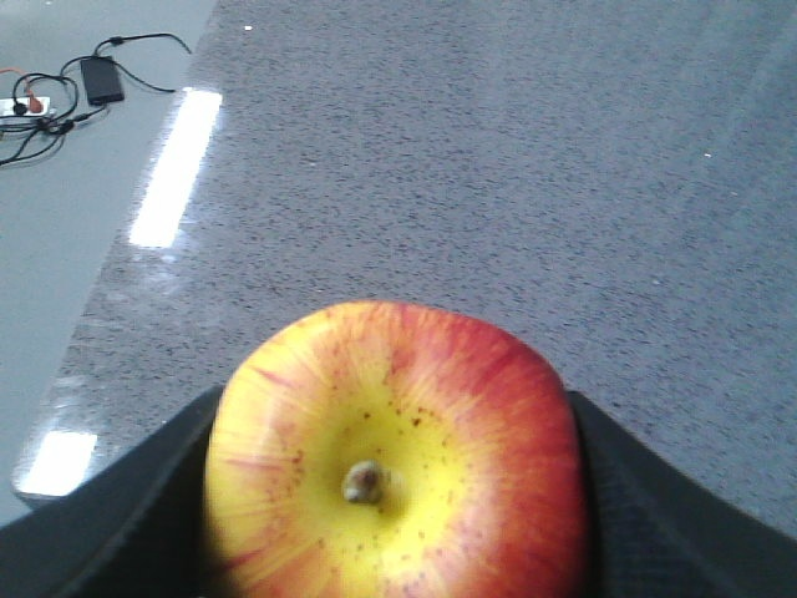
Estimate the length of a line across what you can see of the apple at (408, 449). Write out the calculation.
True size ≈ 5.7 cm
Edges: (208, 449), (578, 449)
Size in the image = 578 - 208 = 370 px
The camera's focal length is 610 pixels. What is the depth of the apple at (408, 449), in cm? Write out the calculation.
Depth = focal length · true size / size in the image = 610 · 5.7 / 370 = 9.4 cm
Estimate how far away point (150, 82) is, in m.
1.927
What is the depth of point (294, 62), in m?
0.584
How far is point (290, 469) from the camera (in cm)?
9.1
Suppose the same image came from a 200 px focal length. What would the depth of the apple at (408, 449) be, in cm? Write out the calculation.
Depth = focal length · true size / size in the image = 200 · 5.7 / 370 = 3.1 cm
